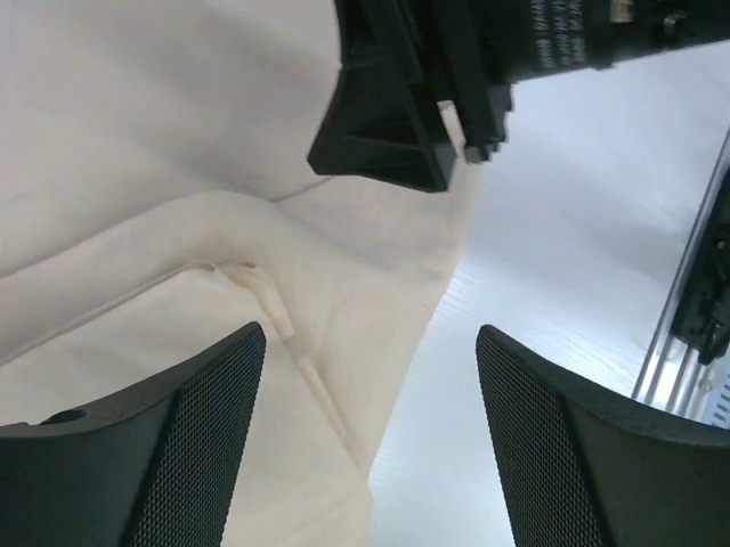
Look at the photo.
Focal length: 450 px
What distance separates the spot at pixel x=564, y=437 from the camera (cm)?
8.1 centimeters
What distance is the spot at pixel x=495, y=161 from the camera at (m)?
0.369 meters
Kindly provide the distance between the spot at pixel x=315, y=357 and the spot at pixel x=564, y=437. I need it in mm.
225 millimeters
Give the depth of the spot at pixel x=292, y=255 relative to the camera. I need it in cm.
30.7 centimeters
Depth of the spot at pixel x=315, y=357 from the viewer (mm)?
293 millimeters
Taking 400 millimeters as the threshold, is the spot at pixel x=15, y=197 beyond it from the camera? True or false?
False
